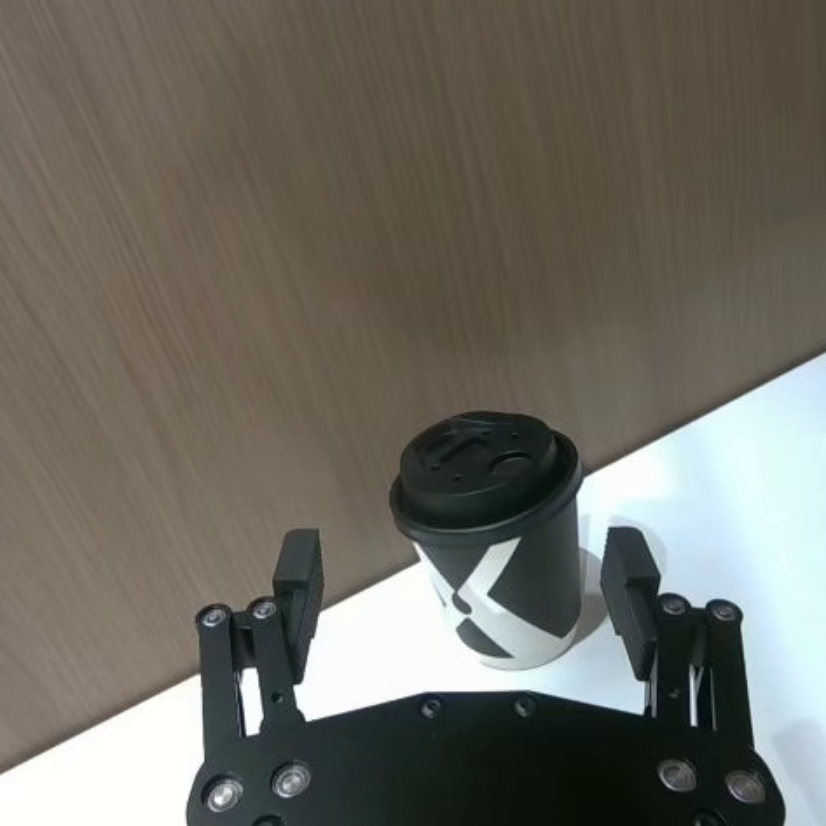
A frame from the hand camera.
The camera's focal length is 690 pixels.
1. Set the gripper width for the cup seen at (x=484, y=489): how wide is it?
75 millimeters
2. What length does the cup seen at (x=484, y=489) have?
123 millimeters
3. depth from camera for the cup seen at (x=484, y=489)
286 millimeters
